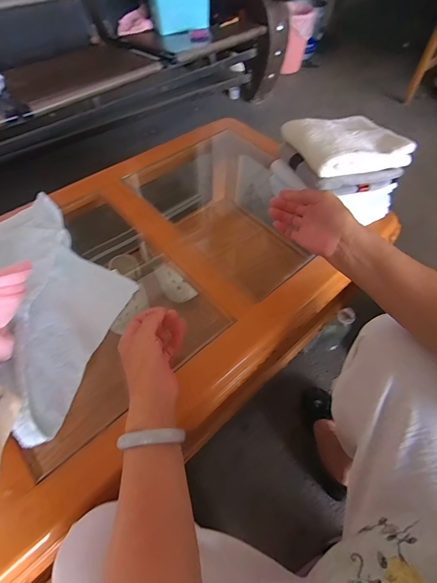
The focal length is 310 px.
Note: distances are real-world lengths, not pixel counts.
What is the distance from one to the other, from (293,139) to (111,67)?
1.112 meters

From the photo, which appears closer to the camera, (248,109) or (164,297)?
(164,297)

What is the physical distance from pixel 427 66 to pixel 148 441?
232.6 centimetres

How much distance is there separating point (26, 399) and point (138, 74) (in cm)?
121.0

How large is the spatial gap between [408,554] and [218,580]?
0.665 feet

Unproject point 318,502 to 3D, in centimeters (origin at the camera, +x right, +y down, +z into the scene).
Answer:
(22.3, 47.1, 69.4)

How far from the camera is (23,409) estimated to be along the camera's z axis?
0.404 m

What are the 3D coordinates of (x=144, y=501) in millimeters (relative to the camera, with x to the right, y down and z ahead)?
(-68, 193, 286)

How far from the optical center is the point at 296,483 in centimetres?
71.8

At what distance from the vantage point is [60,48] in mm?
1376

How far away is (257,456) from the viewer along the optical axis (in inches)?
29.13

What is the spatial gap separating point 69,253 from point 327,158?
483 mm

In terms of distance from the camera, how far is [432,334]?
38.1cm

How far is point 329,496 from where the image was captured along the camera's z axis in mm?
696

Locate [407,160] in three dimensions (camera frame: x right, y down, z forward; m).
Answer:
(0.337, -0.235, 0.555)

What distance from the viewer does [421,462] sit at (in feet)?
1.284

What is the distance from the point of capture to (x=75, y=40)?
137.2cm

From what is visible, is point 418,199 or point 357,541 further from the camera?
point 418,199

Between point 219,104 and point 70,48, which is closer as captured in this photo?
point 70,48

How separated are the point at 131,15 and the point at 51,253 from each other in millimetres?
1409

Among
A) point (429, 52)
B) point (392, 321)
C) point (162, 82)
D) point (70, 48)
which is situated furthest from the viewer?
point (429, 52)

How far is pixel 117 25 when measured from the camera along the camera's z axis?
136.8 cm

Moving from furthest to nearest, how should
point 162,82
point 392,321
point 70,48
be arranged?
point 70,48 > point 162,82 > point 392,321
